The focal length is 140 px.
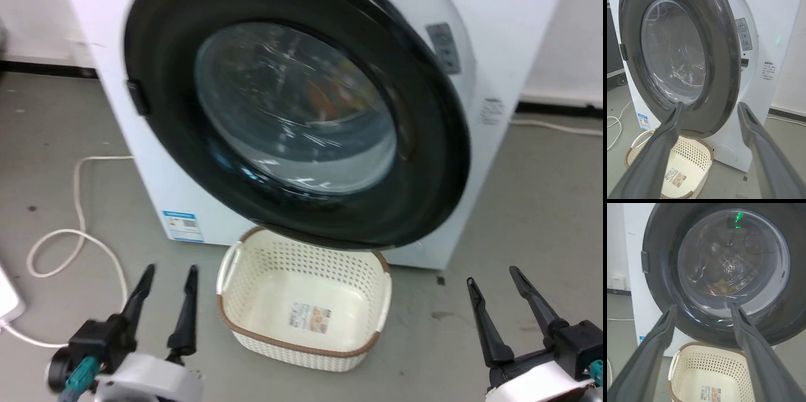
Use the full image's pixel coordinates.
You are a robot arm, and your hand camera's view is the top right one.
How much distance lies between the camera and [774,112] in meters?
0.956

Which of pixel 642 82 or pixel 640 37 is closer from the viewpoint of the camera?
pixel 640 37

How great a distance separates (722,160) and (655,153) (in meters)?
0.589

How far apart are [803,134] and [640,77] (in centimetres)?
94.3

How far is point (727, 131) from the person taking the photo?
1.652ft

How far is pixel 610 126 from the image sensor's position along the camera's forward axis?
82.5cm

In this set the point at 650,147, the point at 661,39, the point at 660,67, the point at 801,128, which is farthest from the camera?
the point at 801,128

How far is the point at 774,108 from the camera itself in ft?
3.075

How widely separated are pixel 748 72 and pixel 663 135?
13.99 inches

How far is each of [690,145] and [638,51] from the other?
0.432m

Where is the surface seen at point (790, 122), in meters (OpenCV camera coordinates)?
(0.569, 0.153, 0.904)

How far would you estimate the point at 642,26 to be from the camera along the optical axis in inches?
17.43

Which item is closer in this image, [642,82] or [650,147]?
[650,147]

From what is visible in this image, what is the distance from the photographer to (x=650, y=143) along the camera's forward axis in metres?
0.074

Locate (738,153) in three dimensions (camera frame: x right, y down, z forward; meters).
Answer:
(0.127, 0.215, 0.534)

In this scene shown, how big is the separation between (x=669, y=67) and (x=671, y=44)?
0.083 metres

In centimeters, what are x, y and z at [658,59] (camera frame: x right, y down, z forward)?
(-18.2, -15.1, 50.7)

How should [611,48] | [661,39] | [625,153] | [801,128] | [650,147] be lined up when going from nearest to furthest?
1. [650,147]
2. [661,39]
3. [625,153]
4. [801,128]
5. [611,48]

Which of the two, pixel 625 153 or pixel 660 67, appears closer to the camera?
pixel 660 67

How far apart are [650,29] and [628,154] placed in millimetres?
450

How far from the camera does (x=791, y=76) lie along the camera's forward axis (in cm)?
81.4

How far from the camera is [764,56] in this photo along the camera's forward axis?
33.7 centimetres

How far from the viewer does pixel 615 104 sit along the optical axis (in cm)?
103.2
